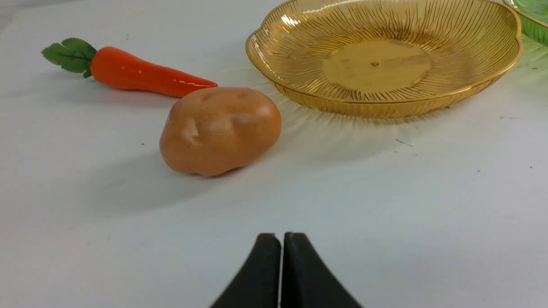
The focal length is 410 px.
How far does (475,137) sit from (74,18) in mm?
586

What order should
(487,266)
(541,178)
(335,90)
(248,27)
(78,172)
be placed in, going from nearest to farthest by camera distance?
(487,266) < (541,178) < (78,172) < (335,90) < (248,27)

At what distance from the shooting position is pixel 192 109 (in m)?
0.29

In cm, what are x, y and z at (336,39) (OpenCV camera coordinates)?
(7.0, -12.9, 45.9)

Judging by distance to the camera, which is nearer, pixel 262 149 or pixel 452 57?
pixel 262 149

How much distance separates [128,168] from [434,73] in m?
0.30

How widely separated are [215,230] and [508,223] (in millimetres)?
193

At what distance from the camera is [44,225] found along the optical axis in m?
0.30

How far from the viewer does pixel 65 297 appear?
25.5 cm

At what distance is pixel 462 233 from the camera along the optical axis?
261 millimetres

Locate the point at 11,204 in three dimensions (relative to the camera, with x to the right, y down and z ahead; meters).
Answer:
(-0.209, 0.041, 0.325)

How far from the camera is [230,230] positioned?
28.1 centimetres

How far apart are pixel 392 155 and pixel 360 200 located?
5.6 cm

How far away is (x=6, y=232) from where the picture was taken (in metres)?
0.30

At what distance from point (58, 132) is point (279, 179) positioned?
23.1 centimetres

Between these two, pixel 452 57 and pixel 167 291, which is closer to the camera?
pixel 167 291

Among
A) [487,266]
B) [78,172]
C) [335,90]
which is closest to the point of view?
[487,266]

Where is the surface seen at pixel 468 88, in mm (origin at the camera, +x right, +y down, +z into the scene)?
(147, -50, 312)

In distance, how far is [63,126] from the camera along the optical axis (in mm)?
403

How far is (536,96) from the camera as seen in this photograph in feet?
1.19

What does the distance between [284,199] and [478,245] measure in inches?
5.09

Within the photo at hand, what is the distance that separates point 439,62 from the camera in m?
0.41

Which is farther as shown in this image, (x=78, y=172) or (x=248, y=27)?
(x=248, y=27)
